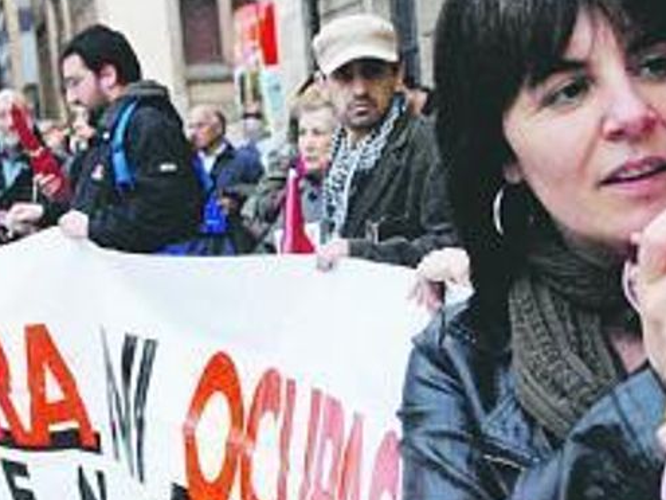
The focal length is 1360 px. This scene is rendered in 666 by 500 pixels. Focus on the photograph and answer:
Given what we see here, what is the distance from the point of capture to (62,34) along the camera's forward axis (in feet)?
142

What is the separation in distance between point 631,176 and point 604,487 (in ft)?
1.08

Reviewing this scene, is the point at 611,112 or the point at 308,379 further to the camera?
the point at 308,379

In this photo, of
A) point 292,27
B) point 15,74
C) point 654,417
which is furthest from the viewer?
point 15,74

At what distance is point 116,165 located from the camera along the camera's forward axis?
4.64 meters

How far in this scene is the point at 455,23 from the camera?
1.43 metres

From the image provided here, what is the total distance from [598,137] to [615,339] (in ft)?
0.65

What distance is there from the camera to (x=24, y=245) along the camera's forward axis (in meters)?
4.62

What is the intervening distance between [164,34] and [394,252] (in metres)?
25.2

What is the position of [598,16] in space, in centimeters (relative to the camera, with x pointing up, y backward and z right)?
(23, -134, 26)

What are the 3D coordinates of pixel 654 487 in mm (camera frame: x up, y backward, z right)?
(-197, -1129, 267)

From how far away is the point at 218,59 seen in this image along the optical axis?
28.8 metres

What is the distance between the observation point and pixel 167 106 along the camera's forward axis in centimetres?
473

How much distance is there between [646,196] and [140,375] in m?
2.74

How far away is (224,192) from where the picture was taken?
8.04 meters

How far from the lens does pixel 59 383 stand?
14.7ft

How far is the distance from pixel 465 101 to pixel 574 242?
191 millimetres

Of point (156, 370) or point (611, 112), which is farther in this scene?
point (156, 370)

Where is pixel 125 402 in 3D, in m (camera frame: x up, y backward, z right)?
(-0.45, -4.02, -0.61)

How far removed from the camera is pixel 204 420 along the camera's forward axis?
3.47m

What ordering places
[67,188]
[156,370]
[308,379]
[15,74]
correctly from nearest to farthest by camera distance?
[308,379] < [156,370] < [67,188] < [15,74]

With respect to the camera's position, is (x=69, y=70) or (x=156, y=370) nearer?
(x=156, y=370)

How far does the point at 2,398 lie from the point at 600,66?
3.68 metres
